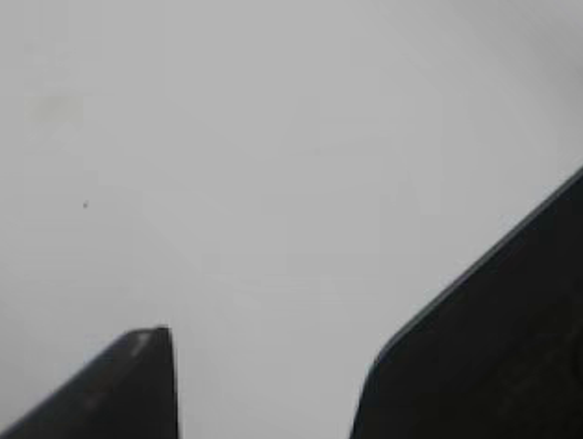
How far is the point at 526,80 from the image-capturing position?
13.45 inches

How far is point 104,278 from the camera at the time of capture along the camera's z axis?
309 mm

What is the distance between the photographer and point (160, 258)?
312mm

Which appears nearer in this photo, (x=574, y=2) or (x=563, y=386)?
(x=574, y=2)

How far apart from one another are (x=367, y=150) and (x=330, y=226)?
0.033 metres

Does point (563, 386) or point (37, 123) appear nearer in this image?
point (37, 123)

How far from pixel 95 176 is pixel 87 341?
61 millimetres

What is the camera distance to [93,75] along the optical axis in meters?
0.347

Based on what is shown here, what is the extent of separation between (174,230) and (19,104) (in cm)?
7.9

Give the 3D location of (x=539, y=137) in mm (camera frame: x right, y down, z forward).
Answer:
(92, -30, 329)

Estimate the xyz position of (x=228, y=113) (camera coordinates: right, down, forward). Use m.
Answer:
(-0.023, -0.039, 0.337)

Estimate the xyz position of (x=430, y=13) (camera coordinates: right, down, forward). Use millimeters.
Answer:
(55, -82, 357)

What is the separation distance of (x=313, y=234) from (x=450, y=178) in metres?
0.053

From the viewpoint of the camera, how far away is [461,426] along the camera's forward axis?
1.096m

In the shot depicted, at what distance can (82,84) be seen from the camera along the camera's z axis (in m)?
0.345

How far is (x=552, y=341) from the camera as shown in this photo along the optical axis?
3.716 feet

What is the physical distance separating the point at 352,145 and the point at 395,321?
0.068 metres

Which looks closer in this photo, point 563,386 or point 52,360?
point 52,360

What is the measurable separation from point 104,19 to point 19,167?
69mm

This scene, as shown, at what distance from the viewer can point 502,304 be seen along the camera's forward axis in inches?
45.46

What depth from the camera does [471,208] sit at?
31.5cm
